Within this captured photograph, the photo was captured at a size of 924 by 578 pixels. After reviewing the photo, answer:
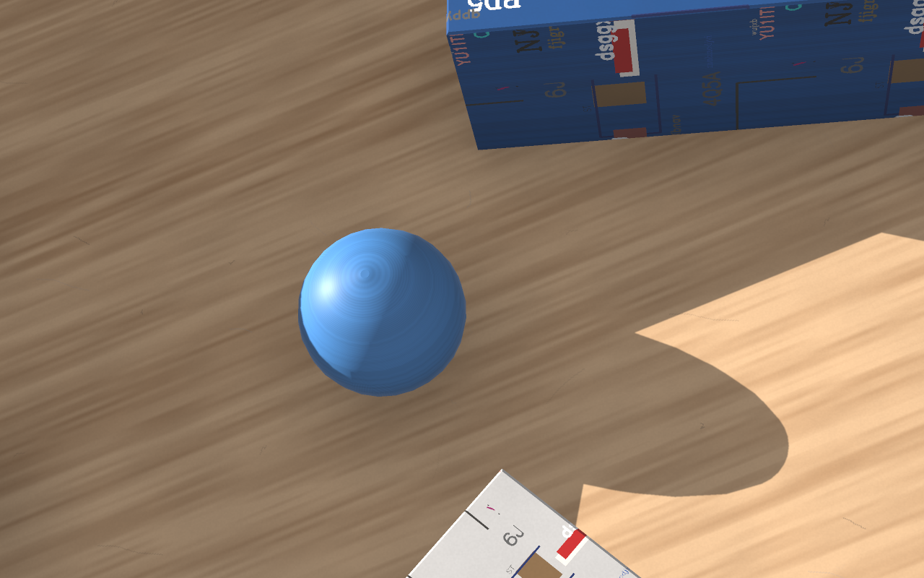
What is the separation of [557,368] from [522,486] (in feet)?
0.33

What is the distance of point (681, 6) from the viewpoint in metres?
0.53

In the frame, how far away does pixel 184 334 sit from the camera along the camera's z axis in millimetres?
591

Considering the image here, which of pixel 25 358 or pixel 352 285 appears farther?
pixel 25 358

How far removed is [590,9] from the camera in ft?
1.76

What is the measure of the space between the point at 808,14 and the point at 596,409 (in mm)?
148

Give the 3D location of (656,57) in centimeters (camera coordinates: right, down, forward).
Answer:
(6.6, -7.8, 55.2)

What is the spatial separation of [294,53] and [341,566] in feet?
0.69

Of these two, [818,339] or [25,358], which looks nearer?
[818,339]

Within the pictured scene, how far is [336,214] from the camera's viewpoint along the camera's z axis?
0.60 meters

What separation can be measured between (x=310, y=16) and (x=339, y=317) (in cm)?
17.1

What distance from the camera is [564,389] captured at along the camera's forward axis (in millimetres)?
558

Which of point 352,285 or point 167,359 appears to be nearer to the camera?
point 352,285

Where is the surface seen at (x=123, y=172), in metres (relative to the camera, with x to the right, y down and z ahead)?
(-0.130, -0.045, 0.627)

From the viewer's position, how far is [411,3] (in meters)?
0.64

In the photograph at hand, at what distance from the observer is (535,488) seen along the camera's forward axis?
0.54 metres

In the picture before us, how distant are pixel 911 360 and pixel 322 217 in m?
0.22

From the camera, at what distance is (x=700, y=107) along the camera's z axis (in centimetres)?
57.9

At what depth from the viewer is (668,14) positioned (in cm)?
53.1

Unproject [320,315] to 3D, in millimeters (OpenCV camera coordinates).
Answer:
(-46, 9, 529)

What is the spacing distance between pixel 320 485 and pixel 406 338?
6.8 cm
